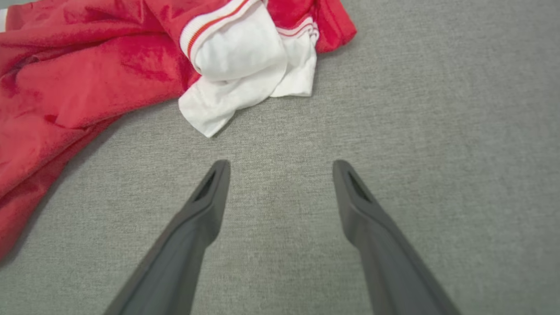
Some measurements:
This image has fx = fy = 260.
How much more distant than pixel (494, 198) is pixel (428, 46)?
3 cm.
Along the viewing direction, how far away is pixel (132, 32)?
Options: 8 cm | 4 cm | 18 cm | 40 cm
18 cm
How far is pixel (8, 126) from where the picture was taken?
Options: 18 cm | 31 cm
18 cm
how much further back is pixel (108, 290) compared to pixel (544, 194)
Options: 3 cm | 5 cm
3 cm
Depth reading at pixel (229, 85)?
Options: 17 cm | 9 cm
17 cm
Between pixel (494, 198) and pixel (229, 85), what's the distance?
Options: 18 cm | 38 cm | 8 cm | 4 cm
18 cm
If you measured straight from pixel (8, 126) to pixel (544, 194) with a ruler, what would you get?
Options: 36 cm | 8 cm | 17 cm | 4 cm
36 cm
